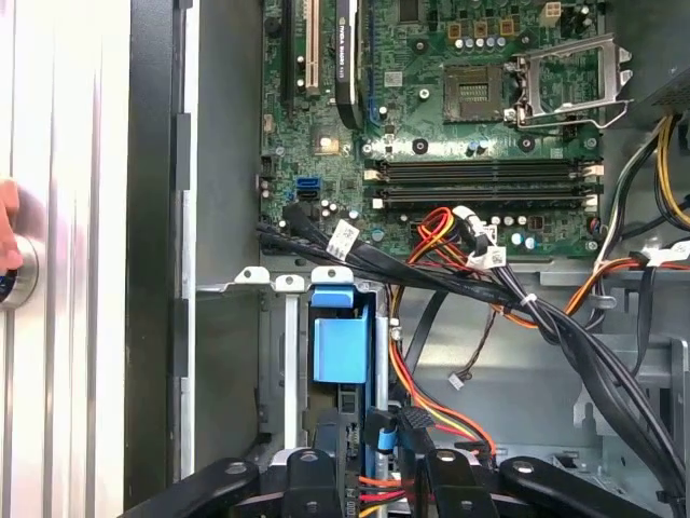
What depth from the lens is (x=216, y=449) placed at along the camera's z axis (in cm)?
23.8

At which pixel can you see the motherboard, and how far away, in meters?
(431,108), 0.314 meters

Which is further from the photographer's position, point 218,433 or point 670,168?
point 670,168

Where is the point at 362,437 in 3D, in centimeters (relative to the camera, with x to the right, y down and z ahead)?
(0.9, 7.4, 18.1)

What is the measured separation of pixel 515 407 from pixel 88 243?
37.3cm

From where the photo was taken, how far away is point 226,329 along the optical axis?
0.890 ft

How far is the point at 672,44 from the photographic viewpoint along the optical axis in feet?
0.764

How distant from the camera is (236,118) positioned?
0.272 meters

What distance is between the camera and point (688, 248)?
212 millimetres

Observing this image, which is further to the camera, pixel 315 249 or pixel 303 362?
pixel 315 249

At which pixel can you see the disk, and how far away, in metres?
(340,345), 0.176 metres

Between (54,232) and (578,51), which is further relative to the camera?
(54,232)

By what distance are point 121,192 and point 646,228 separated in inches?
16.15

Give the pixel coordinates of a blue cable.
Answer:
(385,438)

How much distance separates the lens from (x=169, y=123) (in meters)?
0.170

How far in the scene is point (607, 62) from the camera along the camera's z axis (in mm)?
277

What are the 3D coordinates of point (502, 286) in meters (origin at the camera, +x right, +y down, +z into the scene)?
(0.099, 0.014, 0.262)

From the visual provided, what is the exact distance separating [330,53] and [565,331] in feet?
0.826

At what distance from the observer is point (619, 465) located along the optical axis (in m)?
0.277

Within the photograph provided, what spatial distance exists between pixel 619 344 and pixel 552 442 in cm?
10.9
